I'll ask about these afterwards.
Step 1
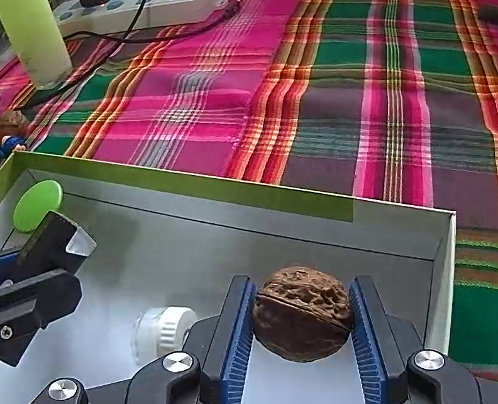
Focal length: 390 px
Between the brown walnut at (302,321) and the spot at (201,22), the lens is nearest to the brown walnut at (302,321).
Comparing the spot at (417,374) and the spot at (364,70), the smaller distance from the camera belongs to the spot at (417,374).
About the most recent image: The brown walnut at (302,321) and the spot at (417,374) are 1.6 inches apart.
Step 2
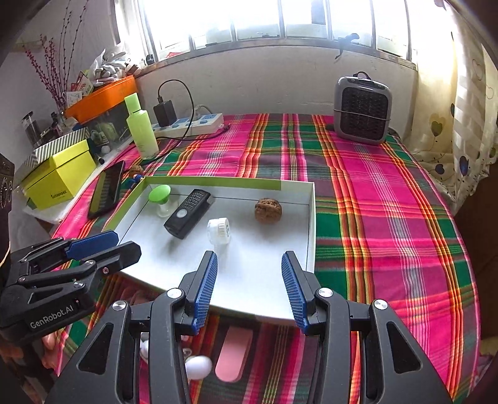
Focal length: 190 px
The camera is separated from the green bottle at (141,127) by 13.1 inches.
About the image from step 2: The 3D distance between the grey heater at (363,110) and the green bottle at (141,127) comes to 17.4 inches.
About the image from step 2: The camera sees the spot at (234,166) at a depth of 12.1 inches.
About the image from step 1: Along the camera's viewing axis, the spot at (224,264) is 6.8 inches out.
